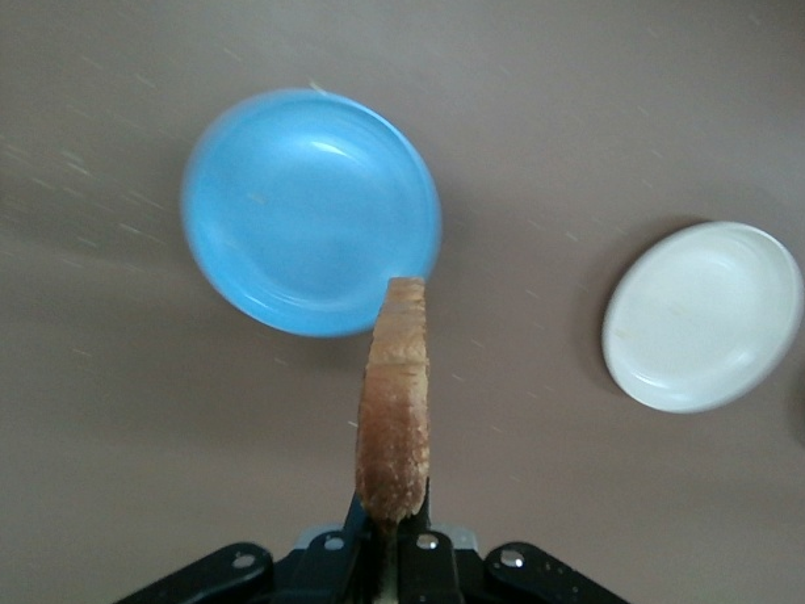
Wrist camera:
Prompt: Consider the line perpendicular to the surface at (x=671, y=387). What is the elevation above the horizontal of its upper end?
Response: 68°

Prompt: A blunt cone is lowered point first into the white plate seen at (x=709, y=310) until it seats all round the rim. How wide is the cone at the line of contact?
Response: 18.8cm

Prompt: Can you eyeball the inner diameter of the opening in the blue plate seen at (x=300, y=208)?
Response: 18.8cm

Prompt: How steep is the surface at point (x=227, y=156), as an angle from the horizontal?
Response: 25°

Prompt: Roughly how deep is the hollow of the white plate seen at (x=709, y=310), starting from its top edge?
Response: 1.5cm

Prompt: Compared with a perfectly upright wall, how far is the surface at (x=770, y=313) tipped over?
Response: 66°

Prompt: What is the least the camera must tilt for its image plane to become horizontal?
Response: 22°

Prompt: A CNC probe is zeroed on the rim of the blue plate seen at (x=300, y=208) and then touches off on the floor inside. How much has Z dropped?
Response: 1.7cm

